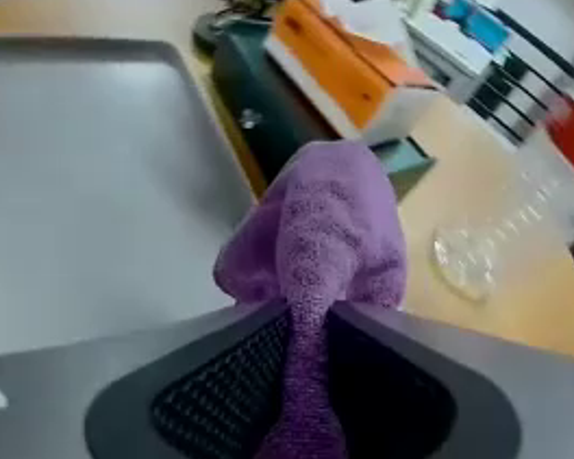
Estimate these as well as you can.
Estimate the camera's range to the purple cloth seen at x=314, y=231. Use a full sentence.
The camera is separated from the purple cloth seen at x=314, y=231 by 11.6 cm.
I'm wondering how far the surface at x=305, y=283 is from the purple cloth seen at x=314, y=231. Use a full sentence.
Measured in 3D, the distance from the purple cloth seen at x=314, y=231 to the surface at x=305, y=283 is 1.8 cm.
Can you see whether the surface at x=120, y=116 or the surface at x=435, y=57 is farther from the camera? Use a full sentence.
Of the surface at x=120, y=116 and the surface at x=435, y=57, the one sitting further away is the surface at x=435, y=57.
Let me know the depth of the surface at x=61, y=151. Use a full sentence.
The range from the camera to the surface at x=61, y=151 is 23.1 cm.
